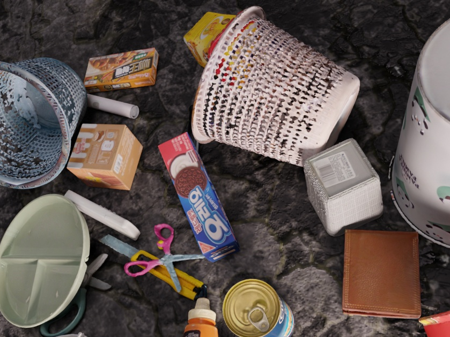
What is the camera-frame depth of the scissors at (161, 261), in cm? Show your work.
Edge pixels: (169, 224), (129, 275)
Real size across the view ≈ 10.4 cm
Size in the image = sqrt((169 - 129)^2 + (275 - 224)^2) = 65 px
Focal length ≈ 490 px
Depth = focal length * real size / size in the image = 490 * 10.4 / 65 = 78.4 cm
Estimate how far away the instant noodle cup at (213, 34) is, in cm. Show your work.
Edge pixels: (194, 58), (260, 6)
Real size across the view ≈ 15.2 cm
Size in the image = sqrt((260 - 194)^2 + (58 - 6)^2) = 84 px
Depth = focal length * real size / size in the image = 490 * 15.2 / 84 = 88.7 cm
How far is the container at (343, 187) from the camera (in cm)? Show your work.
Edge pixels: (325, 149), (362, 224)
Real size across the view ≈ 11.9 cm
Size in the image = sqrt((362 - 325)^2 + (224 - 149)^2) = 84 px
Depth = focal length * real size / size in the image = 490 * 11.9 / 84 = 69.4 cm
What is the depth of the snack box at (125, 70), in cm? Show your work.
Edge pixels: (84, 75), (157, 66)
Real size across the view ≈ 14.9 cm
Size in the image = sqrt((157 - 84)^2 + (75 - 66)^2) = 74 px
Depth = focal length * real size / size in the image = 490 * 14.9 / 74 = 98.7 cm
